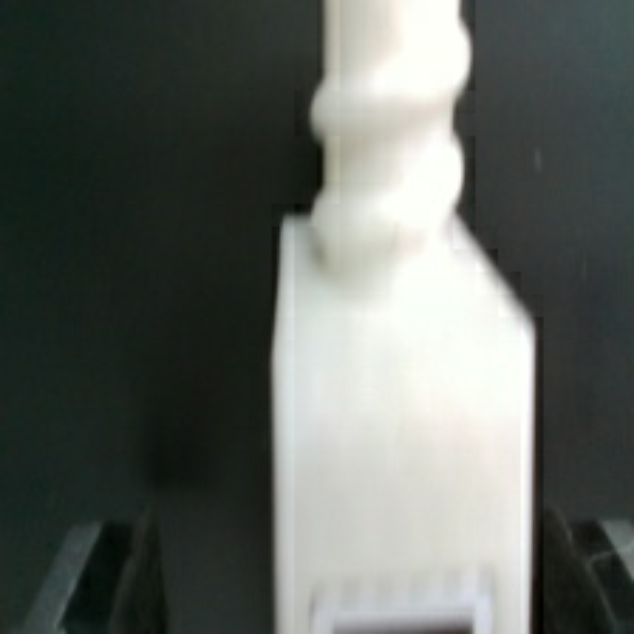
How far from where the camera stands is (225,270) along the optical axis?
94 millimetres

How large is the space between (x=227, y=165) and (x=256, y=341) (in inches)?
0.84

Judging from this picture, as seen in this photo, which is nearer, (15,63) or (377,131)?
(377,131)

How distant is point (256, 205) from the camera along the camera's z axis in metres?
0.09

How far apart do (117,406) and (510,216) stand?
8.6 centimetres

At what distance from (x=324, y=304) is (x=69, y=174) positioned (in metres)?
0.06

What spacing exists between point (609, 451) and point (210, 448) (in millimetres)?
88

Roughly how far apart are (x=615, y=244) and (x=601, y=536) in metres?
0.04

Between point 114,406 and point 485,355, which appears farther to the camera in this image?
point 114,406

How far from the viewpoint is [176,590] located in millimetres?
98

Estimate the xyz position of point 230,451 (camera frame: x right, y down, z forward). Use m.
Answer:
(-0.020, 0.017, 0.096)

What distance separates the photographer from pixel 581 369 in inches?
3.86

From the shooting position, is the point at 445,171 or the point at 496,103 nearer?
the point at 445,171

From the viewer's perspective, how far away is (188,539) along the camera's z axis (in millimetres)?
97

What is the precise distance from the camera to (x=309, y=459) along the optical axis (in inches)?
2.42

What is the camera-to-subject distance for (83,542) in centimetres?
7.2

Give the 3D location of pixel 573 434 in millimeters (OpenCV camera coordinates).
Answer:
(55, 15, 99)

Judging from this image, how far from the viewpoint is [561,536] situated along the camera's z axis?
0.08 metres

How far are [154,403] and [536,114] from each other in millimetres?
87

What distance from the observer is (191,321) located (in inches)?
3.71

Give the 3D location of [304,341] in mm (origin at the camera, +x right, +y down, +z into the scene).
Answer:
(-2, 2, 63)
